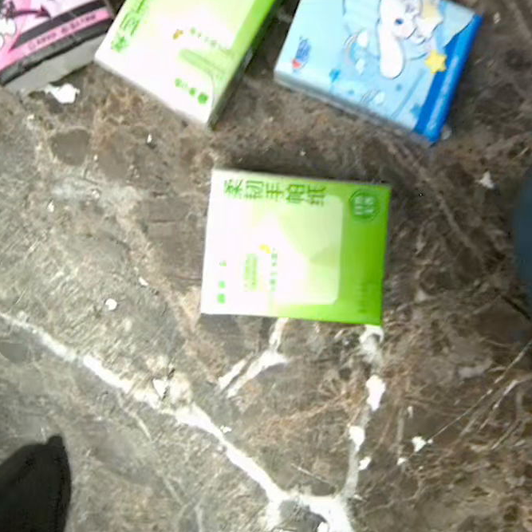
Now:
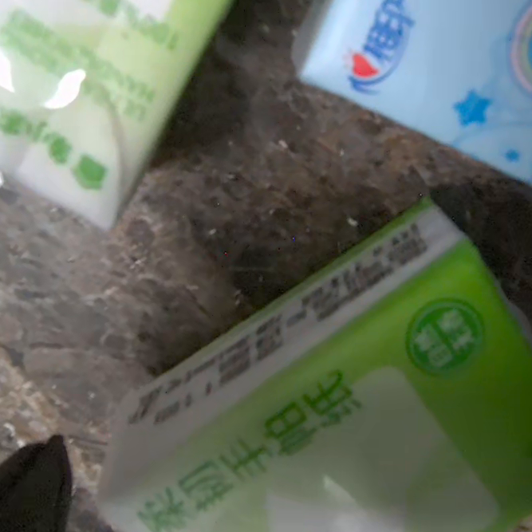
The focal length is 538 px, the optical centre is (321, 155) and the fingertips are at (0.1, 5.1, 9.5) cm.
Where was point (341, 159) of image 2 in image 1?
[296, 124]
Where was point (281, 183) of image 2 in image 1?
[270, 136]
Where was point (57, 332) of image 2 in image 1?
[166, 213]
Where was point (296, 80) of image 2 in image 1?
[275, 83]
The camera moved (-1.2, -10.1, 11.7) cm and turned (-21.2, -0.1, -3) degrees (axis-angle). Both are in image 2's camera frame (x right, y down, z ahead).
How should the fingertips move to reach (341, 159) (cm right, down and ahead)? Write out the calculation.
In image 1: (296, 124)
Lens distortion: small
Corrected for the turn = (296, 124) rotated by (21.2, 0.1, 3) degrees = (302, -91)
Parallax in y = -91 − 159 = -250 px
Pixels from centre = -91 − 155 = -246 px
Depth = (focal length × move down − pixels from centre × move ahead) / parallax = (538 × (-10.1) − (-246) × 11.7) / (-250) = (-5433.8 − (-2878.2)) / (-250) = -2555.6 / (-250) = 10.2 cm
Right of the camera = (x − centre x) × depth / focal length = (341 − 321) × 10.2 / 538 = 0.4 cm
Down from the camera = (y − centre y) × depth / focal length = (159 − 155) × 10.2 / 538 = 0.1 cm
From the fingertips = (right, down, depth) − fingertips = (0.4, 0.1, 10.2) − (0.1, 5.1, 9.5) = (0.3, -5.0, 0.7) cm
Between the fingers? no
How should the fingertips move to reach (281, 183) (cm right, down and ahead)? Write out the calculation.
In image 1: (270, 136)
Lens distortion: small
Corrected for the turn = (270, 136) rotated by (21.2, 0.1, 3) degrees = (273, -79)
Parallax in y = -79 − 183 = -262 px
Pixels from centre = -79 − 155 = -234 px
Depth = (focal length × move down − pixels from centre × move ahead) / parallax = (538 × (-10.1) − (-234) × 11.7) / (-262) = (-5433.8 − (-2737.8)) / (-262) = -2696 / (-262) = 10.3 cm
Right of the camera = (x − centre x) × depth / focal length = (281 − 321) × 10.3 / 538 = -0.8 cm
Down from the camera = (y − centre y) × depth / focal length = (183 − 155) × 10.3 / 538 = 0.5 cm
From the fingertips = (right, down, depth) − fingertips = (-0.8, 0.5, 10.3) − (0.1, 5.1, 9.5) = (-0.9, -4.6, 0.8) cm
Between the fingers? no
